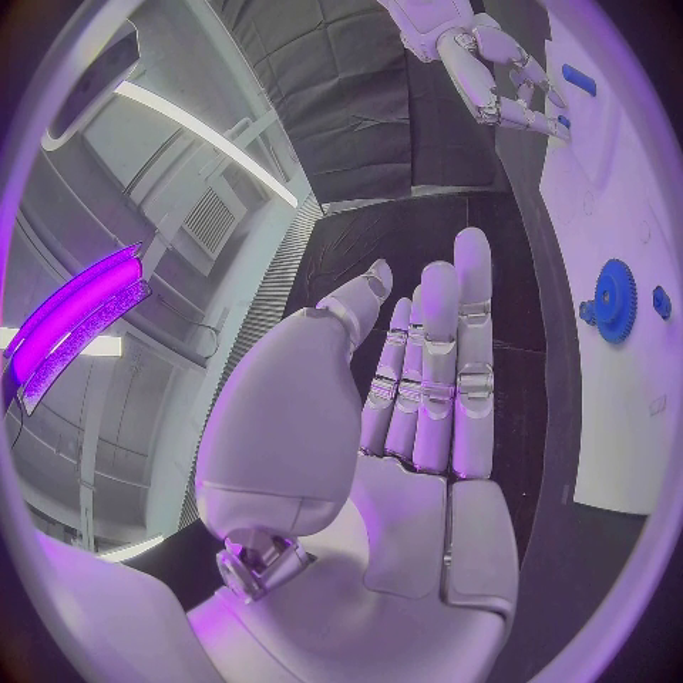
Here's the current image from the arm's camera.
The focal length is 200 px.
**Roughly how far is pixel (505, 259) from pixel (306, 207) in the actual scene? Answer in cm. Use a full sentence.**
Pixel (505, 259) and pixel (306, 207) sit about 166.6 cm from each other.

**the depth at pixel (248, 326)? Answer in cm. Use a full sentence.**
Relative to the camera, pixel (248, 326) sits at a depth of 125.4 cm.

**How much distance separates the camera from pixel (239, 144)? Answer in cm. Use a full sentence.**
The estimated depth of pixel (239, 144) from the camera is 130.0 cm.

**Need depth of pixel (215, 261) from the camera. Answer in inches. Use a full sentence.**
From the lens, pixel (215, 261) is about 62.9 in away.

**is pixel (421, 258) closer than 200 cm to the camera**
Yes.

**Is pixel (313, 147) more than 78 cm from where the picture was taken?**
Yes.

